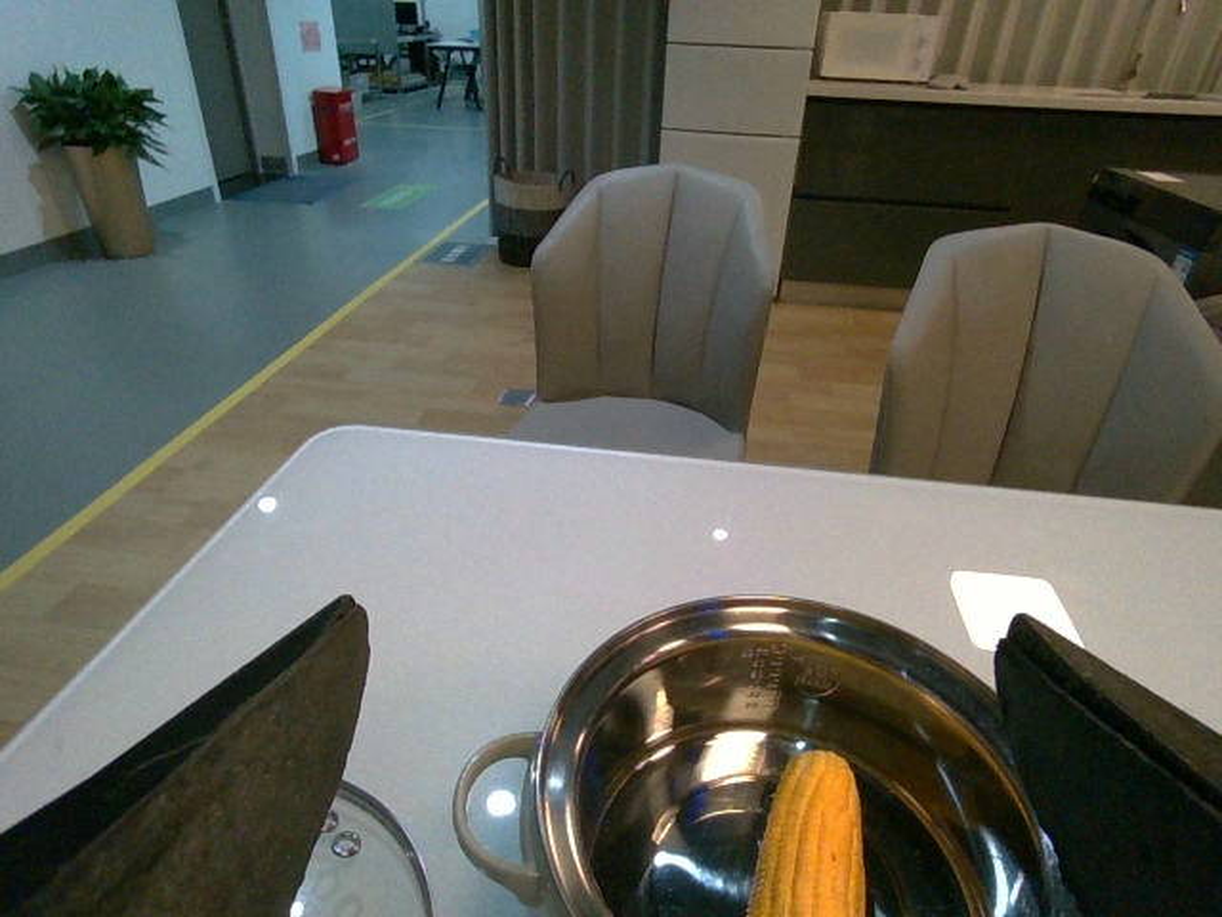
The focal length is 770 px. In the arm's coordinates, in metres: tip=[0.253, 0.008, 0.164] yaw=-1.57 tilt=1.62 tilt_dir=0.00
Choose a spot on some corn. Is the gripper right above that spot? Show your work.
Corn: pixel (810, 833)
Spot straight below the gripper: below the picture
Gap right in the picture ≈ 0.077 m
Gap up in the picture ≈ 0.119 m
Picture right, in the arm's axes = (cos(yaw), sin(yaw)) = (cos(-1.57), sin(-1.57)) = (0.001, -1.000)
Picture up, in the arm's axes = (-sin(yaw), cos(yaw)) = (1.000, 0.001)
Move = gap right * picture right + gap up * picture up = 0.077 * (0.001, -1.000) + 0.119 * (1.000, 0.001) = (0.119, -0.077) m
New position = tip + move = (0.253, 0.008) + (0.119, -0.077) = (0.372, -0.069) m
Distance to move = sqrt(0.119^2 + (-0.077)^2) = 0.142 m
Lined up (within 0.02 m)? 0.142 >= 0.02, so no
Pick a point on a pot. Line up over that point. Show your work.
Pot: pixel (631, 705)
Spot straight below the gripper: below the picture
Gap right in the picture ≈ 0.011 m
Gap up in the picture ≈ 0.215 m
Picture right, in the arm's axes = (cos(yaw), sin(yaw)) = (cos(-1.57), sin(-1.57)) = (0.001, -1.000)
Picture up, in the arm's axes = (-sin(yaw), cos(yaw)) = (1.000, 0.001)
Move = gap right * picture right + gap up * picture up = 0.011 * (0.001, -1.000) + 0.215 * (1.000, 0.001) = (0.215, -0.011) m
New position = tip + move = (0.253, 0.008) + (0.215, -0.011) = (0.468, -0.003) m
Distance to move = sqrt(0.215^2 + (-0.011)^2) = 0.215 m
Already lined up (within 0.02 m)? 0.215 >= 0.02, so no
